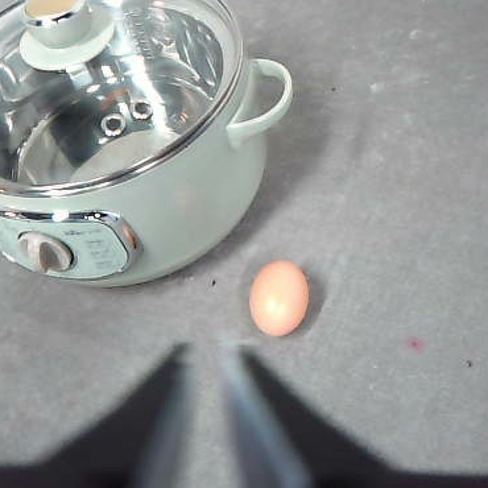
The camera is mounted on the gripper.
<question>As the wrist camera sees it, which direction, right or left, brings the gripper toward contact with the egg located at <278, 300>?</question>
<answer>Right.</answer>
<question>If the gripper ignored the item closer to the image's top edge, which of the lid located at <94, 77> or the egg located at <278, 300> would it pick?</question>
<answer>The egg.</answer>
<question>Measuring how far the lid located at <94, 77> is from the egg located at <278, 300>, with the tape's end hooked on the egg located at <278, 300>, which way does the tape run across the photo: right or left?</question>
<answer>Left.</answer>
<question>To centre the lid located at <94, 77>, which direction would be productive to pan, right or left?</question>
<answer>Left.</answer>
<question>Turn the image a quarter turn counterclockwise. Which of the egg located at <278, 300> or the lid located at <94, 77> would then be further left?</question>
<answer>The lid.</answer>
